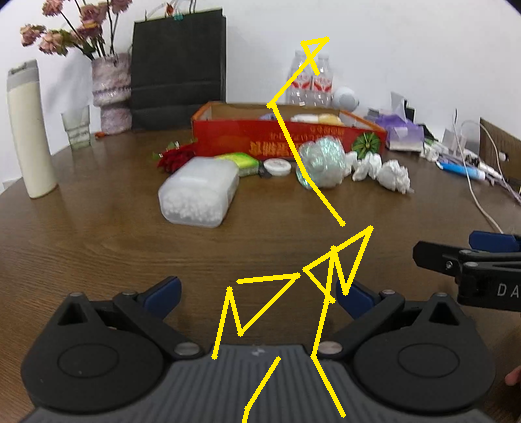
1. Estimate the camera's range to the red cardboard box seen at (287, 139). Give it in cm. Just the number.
36.1
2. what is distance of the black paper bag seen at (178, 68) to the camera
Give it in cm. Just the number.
50.5
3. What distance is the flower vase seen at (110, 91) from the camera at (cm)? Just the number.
50.8
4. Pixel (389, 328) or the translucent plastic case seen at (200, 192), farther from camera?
translucent plastic case seen at (200, 192)
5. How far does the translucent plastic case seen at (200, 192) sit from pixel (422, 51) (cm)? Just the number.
88.8
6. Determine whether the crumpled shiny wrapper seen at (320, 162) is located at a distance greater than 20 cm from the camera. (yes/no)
yes
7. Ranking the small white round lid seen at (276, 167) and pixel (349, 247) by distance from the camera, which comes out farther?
small white round lid seen at (276, 167)
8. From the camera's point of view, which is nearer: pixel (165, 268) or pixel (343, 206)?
pixel (165, 268)
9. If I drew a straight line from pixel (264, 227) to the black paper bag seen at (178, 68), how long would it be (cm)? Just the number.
51.5
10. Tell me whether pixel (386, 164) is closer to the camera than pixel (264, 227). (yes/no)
no
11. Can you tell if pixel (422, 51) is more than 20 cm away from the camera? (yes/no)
yes
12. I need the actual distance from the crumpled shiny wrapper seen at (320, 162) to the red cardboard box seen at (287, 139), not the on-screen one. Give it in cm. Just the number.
10.1
